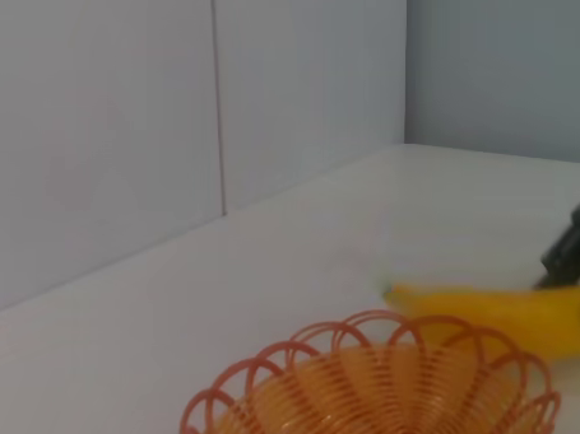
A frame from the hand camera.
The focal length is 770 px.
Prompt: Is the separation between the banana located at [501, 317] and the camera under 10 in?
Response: No

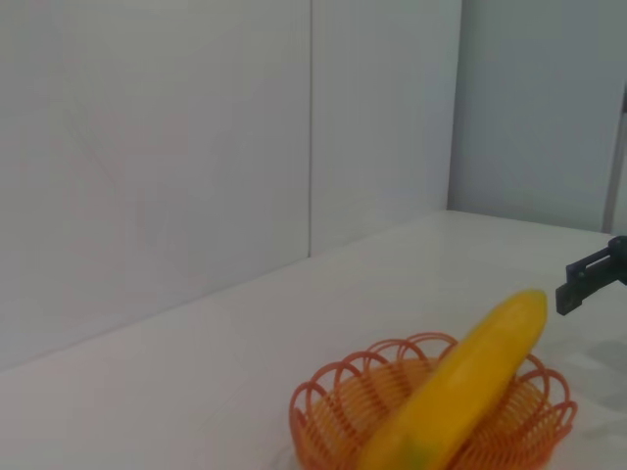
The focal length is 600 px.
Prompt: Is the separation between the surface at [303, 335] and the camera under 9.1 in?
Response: No

